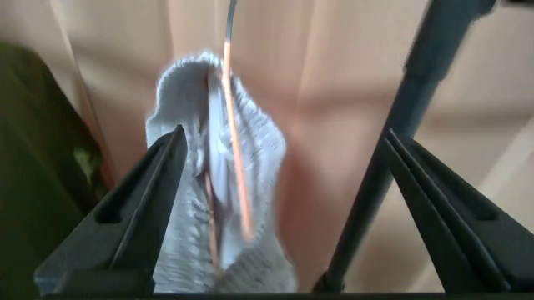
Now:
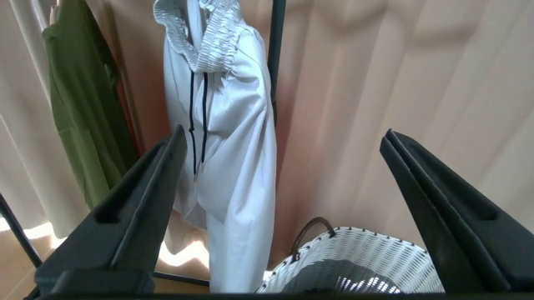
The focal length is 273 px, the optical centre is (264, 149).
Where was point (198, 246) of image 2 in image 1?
out of view
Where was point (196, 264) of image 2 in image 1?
out of view
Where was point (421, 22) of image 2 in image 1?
out of view
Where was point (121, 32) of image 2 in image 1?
[106, 118]
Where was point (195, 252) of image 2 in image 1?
out of view
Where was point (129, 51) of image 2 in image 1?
[118, 139]
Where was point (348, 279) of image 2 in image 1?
out of view
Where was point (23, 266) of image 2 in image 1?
out of view
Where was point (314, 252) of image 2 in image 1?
out of view
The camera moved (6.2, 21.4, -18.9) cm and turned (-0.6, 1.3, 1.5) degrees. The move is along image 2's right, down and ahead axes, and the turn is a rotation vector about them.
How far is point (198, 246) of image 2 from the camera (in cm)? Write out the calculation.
Same point in image 1: out of view, so can't triangulate
Estimated depth ≈ 107.0 cm
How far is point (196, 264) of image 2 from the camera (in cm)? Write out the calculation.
Same point in image 1: out of view, so can't triangulate
Estimated depth ≈ 102.1 cm
